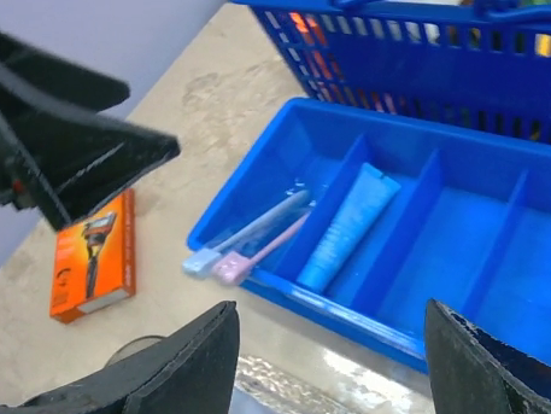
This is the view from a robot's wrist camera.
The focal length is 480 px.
How far is the pink toothbrush at (234,267) from my fingertips? Tell me briefly.
My estimate: 249 mm.
How far is the blue divided bin at (510,231) from my fingertips? Tell me briefly.
My estimate: 313 mm.
